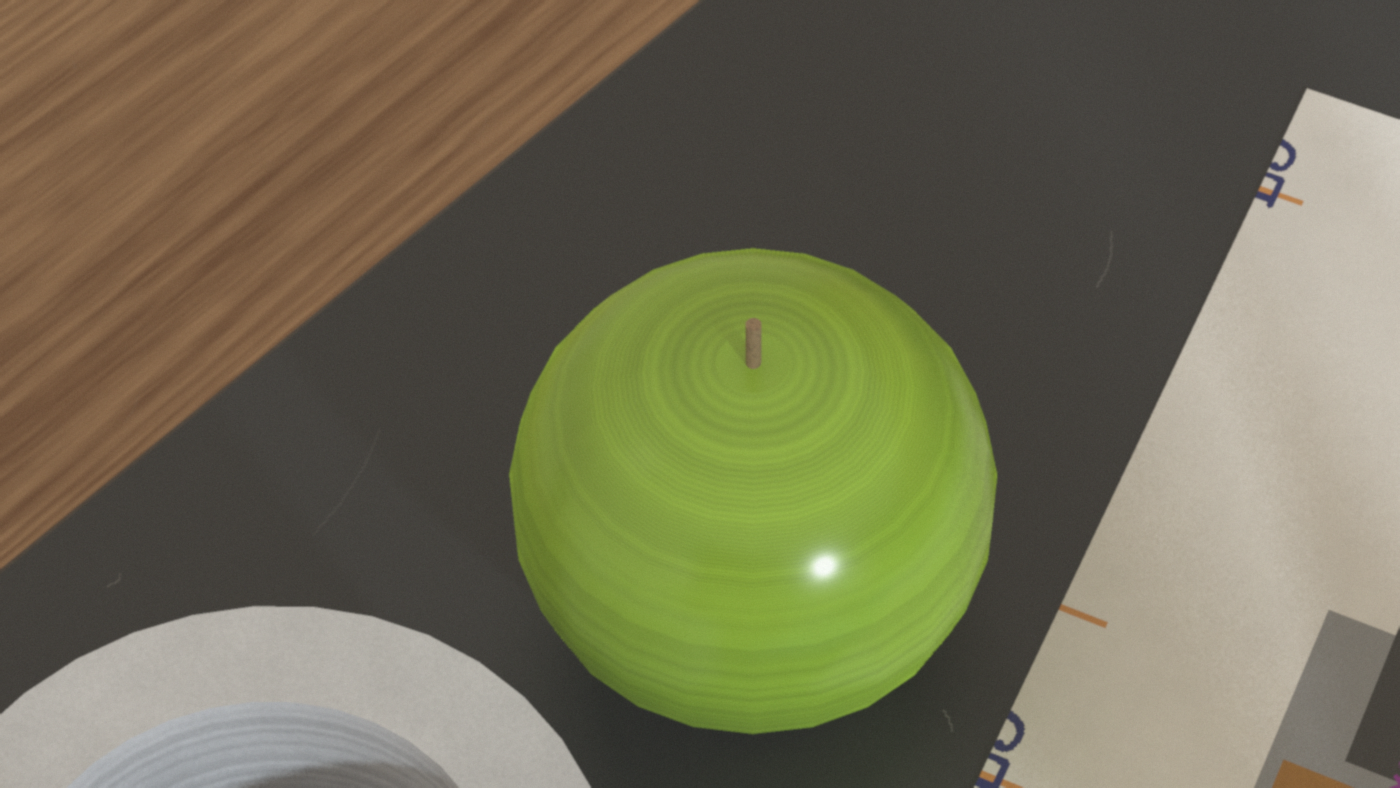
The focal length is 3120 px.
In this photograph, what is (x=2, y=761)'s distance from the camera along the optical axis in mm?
481

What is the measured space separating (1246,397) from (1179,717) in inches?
2.72

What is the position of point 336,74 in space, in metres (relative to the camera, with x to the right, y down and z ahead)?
(-0.212, -0.186, 1.817)

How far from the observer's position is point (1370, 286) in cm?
58.8

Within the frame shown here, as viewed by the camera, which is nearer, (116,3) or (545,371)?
(545,371)

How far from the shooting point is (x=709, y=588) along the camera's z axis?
0.483m

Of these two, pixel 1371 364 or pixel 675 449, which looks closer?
pixel 675 449

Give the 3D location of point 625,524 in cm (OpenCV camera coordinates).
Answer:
(-1.2, 2.0, 48.6)

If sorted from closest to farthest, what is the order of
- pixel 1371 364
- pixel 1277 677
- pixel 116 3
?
pixel 1277 677
pixel 1371 364
pixel 116 3

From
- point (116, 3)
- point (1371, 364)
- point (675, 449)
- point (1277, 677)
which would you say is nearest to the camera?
point (675, 449)

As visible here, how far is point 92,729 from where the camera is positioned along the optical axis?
484 millimetres

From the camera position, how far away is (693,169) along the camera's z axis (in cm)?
60.7

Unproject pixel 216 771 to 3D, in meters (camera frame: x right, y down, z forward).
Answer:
(-0.078, 0.061, 0.502)

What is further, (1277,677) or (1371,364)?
(1371,364)

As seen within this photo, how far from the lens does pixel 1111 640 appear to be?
0.545 meters

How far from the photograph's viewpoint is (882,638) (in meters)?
0.494

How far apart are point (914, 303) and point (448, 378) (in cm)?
8.9

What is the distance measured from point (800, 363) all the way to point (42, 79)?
4.587ft

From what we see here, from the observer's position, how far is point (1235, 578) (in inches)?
21.73

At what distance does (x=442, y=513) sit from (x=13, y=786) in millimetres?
110

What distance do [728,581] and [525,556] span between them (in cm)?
4.3

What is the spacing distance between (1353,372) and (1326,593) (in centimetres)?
4.9

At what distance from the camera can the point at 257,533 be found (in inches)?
22.07
